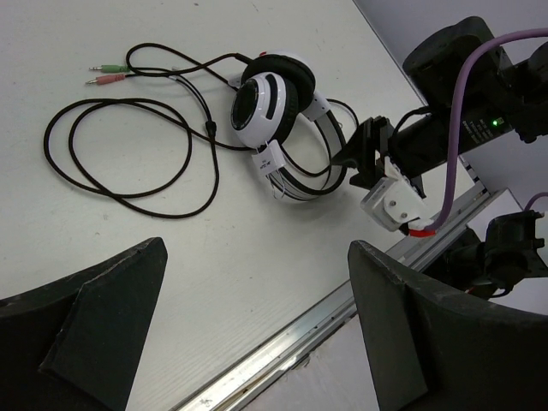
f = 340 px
Is the black padded ear cup at (289, 115) left or right of the fingertips from this viewpoint?
Options: left | right
right
If we want the gripper closer to the headphones at (276, 90), do we nudge it right or left?
Options: right | left
right
